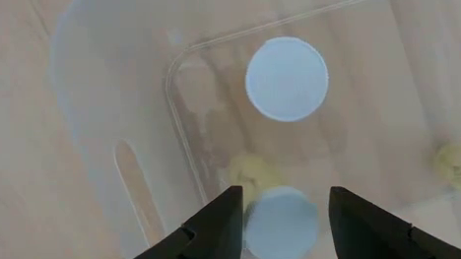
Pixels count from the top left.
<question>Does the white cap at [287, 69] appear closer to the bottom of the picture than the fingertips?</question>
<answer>No.</answer>
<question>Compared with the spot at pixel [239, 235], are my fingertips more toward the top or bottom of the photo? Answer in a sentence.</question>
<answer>The fingertips are nearer the top of the photo than the spot at pixel [239, 235].</answer>
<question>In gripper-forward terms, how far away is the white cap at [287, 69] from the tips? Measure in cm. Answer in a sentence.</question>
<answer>Only counting the approach direction, the white cap at [287, 69] is forward of the fingertip plane by 0.7 cm.</answer>
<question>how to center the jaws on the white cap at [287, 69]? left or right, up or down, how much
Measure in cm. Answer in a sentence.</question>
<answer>Lining up the fingers on the white cap at [287, 69] means moving them 0.3 cm to the left and 4.2 cm up.</answer>
